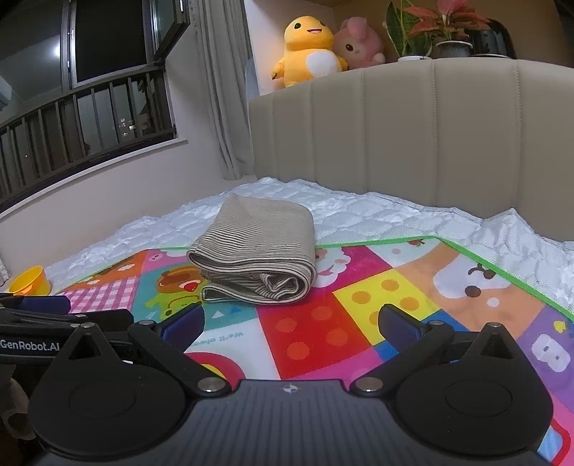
Q: What is the distance between the surface at (395, 22) and the surface at (455, 242), measured point to point?
A: 824 mm.
Q: What is the distance between the surface at (448, 47) and the surface at (392, 176), measured point to point?
A: 404 mm.
Q: What is the distance between the surface at (269, 48) and the surface at (341, 51), measured point to point?
A: 317 mm.
Q: So how far away from us is the surface at (395, 22) in this picture?
A: 649 mm.
Q: Compare the depth of the surface at (151, 346) and the surface at (448, 47); which is closer to the camera?
A: The surface at (151, 346).
